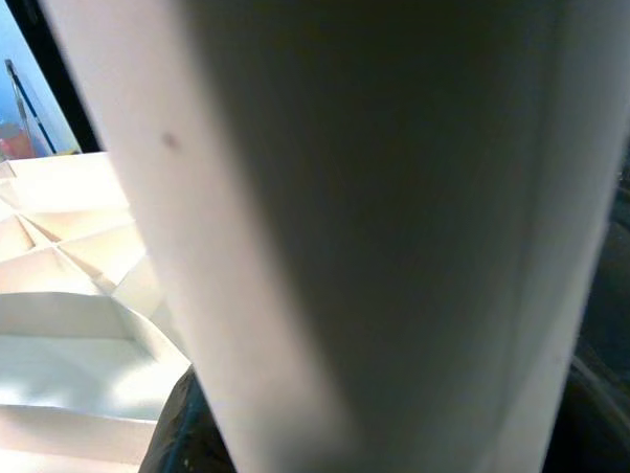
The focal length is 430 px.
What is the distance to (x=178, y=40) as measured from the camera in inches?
1.70

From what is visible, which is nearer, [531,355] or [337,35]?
[337,35]

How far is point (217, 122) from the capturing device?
45 millimetres

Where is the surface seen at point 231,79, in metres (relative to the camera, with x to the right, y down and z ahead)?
(-0.008, -0.016, 0.043)

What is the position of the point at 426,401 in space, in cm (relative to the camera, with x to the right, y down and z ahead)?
(1.5, 2.2, 5.6)

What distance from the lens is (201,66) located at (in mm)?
43

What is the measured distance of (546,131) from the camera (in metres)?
0.084

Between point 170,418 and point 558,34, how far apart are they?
0.078 m

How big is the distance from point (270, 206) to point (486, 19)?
1.14 inches

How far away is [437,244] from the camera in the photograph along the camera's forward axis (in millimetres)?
48

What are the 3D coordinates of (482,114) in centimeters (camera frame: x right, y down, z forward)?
(1.8, -1.3, 4.5)

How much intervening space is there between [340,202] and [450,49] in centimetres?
1.8

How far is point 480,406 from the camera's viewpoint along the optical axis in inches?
2.27

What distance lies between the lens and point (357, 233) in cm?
4.6

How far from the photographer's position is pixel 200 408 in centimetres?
6.3

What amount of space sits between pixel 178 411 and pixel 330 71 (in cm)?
5.2

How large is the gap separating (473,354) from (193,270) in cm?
3.8

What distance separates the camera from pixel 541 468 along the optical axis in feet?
0.207

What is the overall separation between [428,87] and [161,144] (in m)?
0.030
